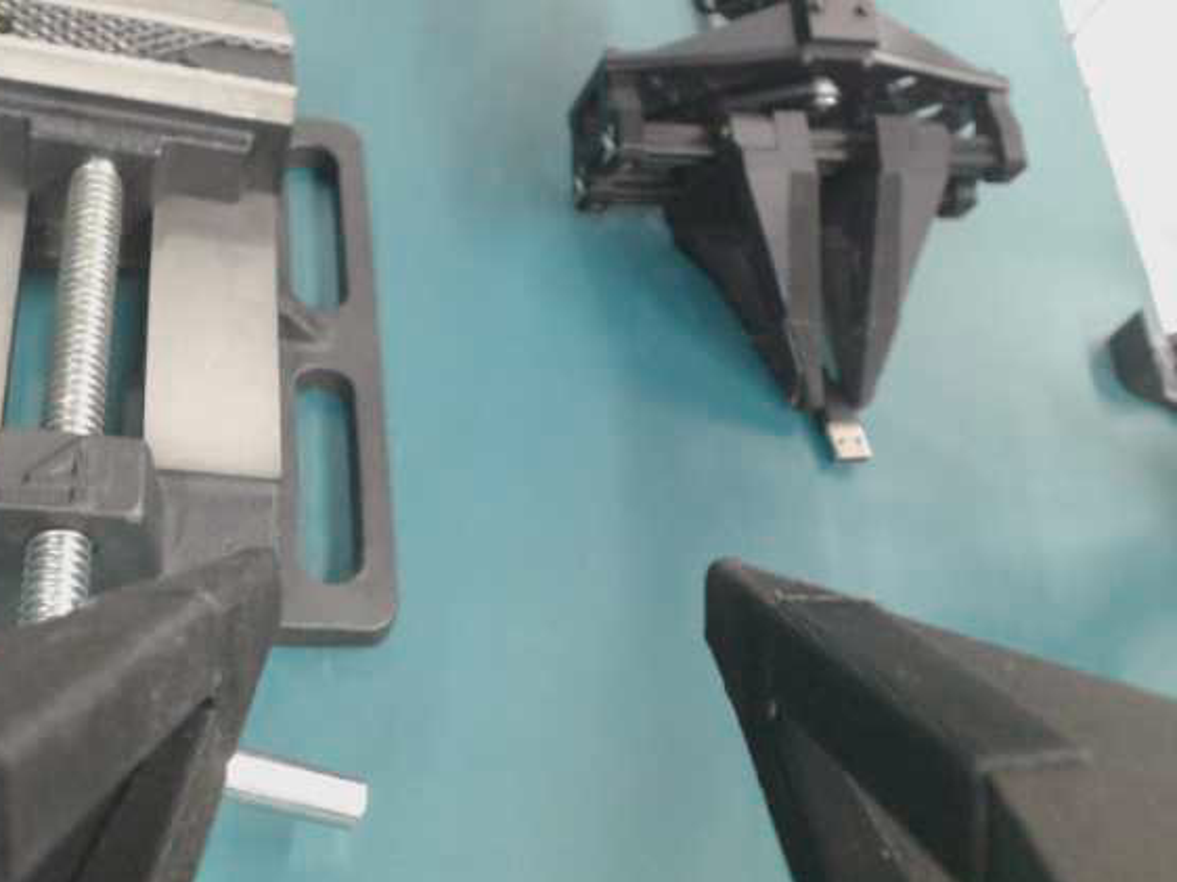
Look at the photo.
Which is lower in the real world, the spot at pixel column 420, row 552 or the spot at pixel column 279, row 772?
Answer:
The spot at pixel column 420, row 552
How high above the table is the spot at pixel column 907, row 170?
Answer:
7.0 centimeters
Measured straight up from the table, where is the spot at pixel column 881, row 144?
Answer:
7.2 centimeters
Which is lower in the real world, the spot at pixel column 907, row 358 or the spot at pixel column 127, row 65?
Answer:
The spot at pixel column 907, row 358
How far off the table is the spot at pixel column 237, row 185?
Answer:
3.5 centimeters
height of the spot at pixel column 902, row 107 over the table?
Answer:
7.0 centimeters
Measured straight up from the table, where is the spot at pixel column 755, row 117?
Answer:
6.3 centimeters
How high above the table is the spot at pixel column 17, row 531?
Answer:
4.5 centimeters
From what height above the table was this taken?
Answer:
30.3 centimeters
